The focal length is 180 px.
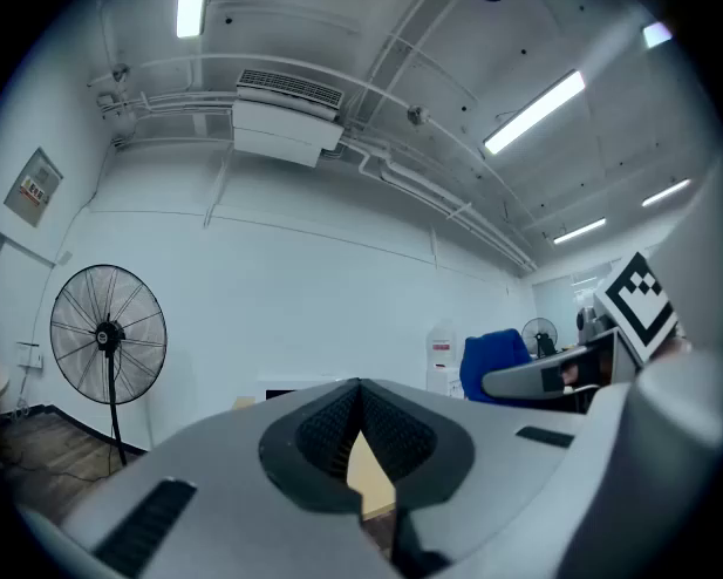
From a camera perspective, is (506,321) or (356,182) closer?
(356,182)

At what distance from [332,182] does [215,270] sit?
5.499ft

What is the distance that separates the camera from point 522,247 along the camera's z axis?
3307mm

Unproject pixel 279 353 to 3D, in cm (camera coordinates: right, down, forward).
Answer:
(-63.5, 49.6, 125.5)

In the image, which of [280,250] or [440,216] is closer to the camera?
[280,250]

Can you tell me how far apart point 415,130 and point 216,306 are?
10.253ft

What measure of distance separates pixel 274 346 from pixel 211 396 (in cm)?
62.5

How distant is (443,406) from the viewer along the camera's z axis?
0.225ft

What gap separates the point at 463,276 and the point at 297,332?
8.391ft

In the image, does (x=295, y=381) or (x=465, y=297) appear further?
(x=465, y=297)

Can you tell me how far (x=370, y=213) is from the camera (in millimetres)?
2127

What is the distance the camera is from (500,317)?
9.410ft

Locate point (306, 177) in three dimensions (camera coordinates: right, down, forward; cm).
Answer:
(-66.1, -135.5, 188.0)

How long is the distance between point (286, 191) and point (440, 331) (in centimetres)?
228.7

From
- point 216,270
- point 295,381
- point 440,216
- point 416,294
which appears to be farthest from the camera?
point 440,216

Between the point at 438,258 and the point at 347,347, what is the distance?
6.045ft

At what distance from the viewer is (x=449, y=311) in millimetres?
2225

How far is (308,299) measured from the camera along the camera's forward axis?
1.490 m

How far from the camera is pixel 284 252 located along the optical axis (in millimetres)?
1514

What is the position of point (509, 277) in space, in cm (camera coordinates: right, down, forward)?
(356.8, -30.1, 356.9)

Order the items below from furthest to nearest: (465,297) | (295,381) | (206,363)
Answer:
1. (465,297)
2. (206,363)
3. (295,381)

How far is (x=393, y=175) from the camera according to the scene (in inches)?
70.40

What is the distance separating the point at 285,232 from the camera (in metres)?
1.572
